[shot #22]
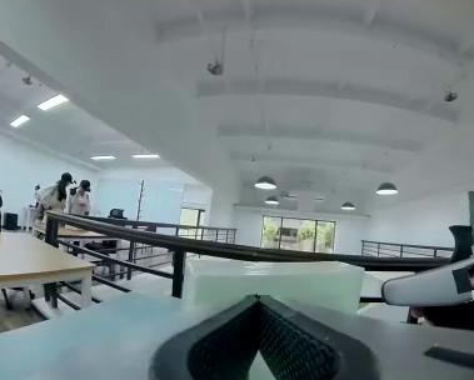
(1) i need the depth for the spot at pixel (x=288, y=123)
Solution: 438 cm from the camera.
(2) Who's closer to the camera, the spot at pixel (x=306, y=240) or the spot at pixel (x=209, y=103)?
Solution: The spot at pixel (x=209, y=103), I think.
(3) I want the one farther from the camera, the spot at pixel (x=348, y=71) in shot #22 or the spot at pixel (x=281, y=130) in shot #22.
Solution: I'd go with the spot at pixel (x=281, y=130) in shot #22.
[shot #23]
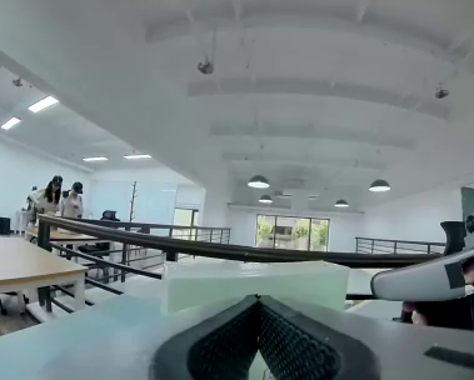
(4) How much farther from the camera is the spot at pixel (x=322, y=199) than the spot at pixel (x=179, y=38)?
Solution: 451 cm behind.
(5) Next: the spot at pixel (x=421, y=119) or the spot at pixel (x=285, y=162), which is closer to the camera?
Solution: The spot at pixel (x=421, y=119) is in front.
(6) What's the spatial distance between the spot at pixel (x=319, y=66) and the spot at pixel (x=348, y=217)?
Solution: Looks like 585 cm.
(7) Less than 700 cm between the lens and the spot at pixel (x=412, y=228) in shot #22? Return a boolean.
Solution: True
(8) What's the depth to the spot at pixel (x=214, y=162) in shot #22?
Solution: Roughly 548 cm from the viewpoint.
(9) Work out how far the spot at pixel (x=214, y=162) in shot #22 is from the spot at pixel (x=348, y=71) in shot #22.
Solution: Somewhere around 400 cm.
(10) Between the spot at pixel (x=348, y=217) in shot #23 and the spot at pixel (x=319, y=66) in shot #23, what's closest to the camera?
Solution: The spot at pixel (x=319, y=66) in shot #23 is closer.
